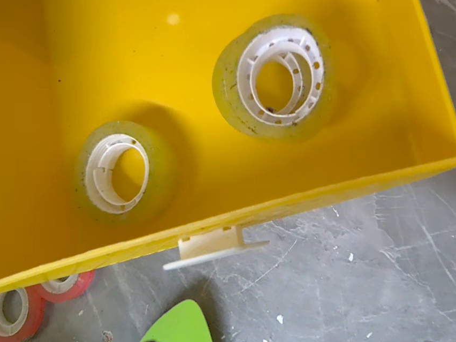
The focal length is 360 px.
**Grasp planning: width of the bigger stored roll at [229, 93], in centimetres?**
I'd estimate 5.6 cm.

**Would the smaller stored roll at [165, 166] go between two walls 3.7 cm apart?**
Nope.

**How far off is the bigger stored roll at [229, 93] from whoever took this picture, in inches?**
6.4 in, roughly.

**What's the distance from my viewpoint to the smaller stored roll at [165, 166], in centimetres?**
17.6 cm, roughly.

